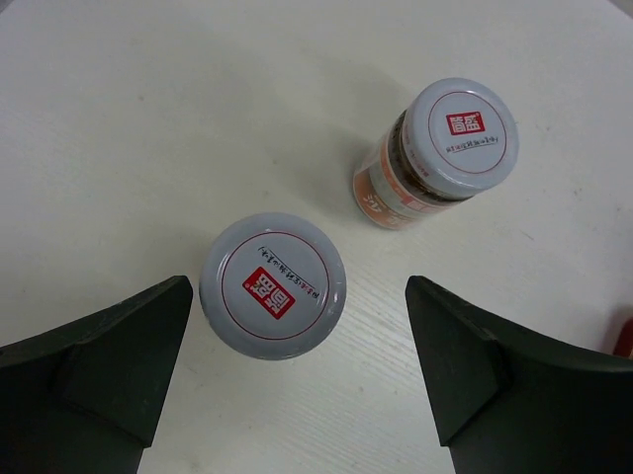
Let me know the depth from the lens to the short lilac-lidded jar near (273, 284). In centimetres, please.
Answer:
Close to 15.7 centimetres.
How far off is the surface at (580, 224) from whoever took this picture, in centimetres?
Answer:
Depth: 31.6 centimetres.
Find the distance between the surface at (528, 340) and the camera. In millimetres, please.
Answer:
Depth: 83 millimetres.
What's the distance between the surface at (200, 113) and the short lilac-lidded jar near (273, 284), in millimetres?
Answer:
roughly 162 millimetres
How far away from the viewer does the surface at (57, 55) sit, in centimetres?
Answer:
Its depth is about 25.0 centimetres.
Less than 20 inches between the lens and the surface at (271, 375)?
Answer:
Yes
